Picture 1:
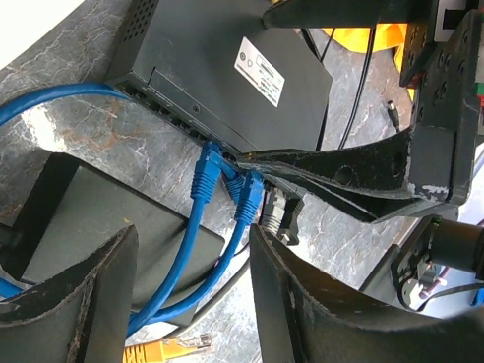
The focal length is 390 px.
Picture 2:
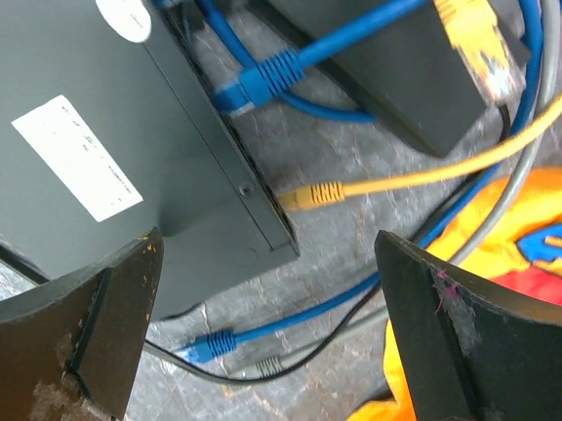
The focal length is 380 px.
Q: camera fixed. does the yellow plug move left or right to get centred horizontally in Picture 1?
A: right
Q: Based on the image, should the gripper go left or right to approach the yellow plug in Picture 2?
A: right
